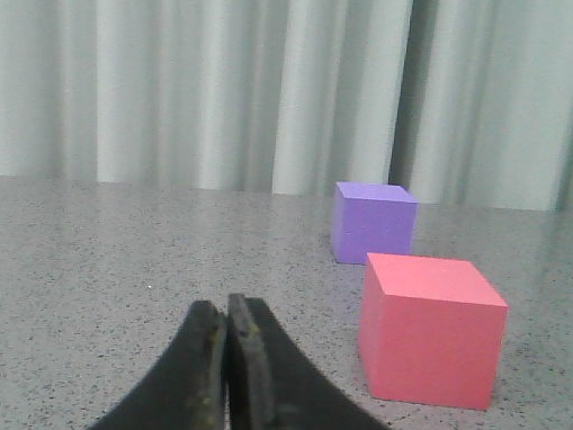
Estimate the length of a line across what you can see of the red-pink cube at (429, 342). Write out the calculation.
Real span ≈ 8.2 cm
Opposite edges: (423, 402), (439, 259)
Span in pixels = √((439 − 423)² + (402 − 259)²) = 144 px
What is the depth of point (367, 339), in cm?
31.7
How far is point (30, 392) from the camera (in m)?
0.29
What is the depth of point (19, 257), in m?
0.46
